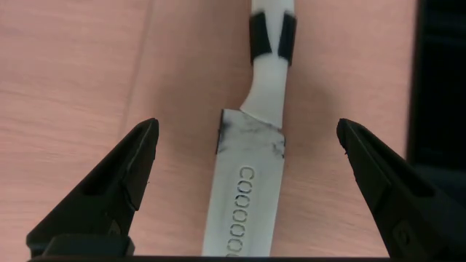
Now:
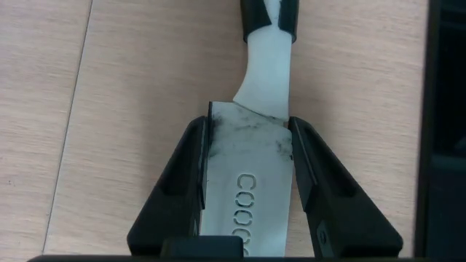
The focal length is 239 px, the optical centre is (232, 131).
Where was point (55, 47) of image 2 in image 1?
[109, 65]
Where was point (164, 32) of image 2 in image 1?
[192, 54]
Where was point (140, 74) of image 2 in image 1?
[173, 87]
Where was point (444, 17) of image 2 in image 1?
[427, 43]
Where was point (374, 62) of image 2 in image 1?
[366, 80]
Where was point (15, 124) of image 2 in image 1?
[78, 124]
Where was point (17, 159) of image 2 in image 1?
[77, 151]
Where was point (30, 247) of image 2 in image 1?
hidden
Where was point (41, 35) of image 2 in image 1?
[99, 56]
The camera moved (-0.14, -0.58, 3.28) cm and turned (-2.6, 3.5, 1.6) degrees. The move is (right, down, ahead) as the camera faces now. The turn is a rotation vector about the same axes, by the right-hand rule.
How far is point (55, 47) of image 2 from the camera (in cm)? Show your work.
Same point in image 1: (109, 65)
Lens distortion: small
Without the rotation = (109, 65) rotated by (2.6, -3.5, -1.6) degrees = (86, 54)
Shift in x = 86 - 55 = 31 px
Pixels from centre = 86 - 232 = -146 px
Depth = (focal length · move right - pixels from centre · move ahead) / shift = (239 · (-0.14) - (-146) · 3.28) / 31 = (-33.46 - (-478.88)) / 31 = 445.42 / 31 = 14.4 cm
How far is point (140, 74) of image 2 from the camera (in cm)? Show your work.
Same point in image 1: (173, 87)
Lens distortion: small
Without the rotation = (173, 87) rotated by (2.6, -3.5, -1.6) degrees = (155, 77)
Shift in x = 155 - 140 = 15 px
Pixels from centre = 155 - 232 = -77 px
Depth = (focal length · move right - pixels from centre · move ahead) / shift = (239 · (-0.14) - (-77) · 3.28) / 15 = (-33.46 - (-252.56)) / 15 = 219.1 / 15 = 14.6 cm
